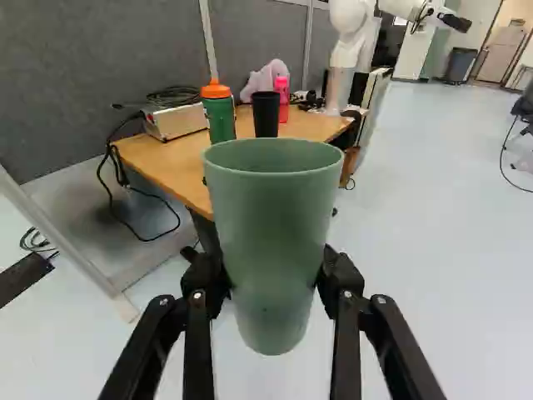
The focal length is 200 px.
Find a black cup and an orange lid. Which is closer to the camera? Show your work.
Black cup: pixel (265, 102), depth: about 54.2 cm
Orange lid: pixel (215, 91), depth: about 40.9 cm
Compare the depths: 40.9 < 54.2
Closer: orange lid
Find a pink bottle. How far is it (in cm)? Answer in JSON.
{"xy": [281, 81], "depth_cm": 76.7}
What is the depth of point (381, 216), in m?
1.37
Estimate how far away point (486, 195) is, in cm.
156.6
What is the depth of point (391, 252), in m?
1.13
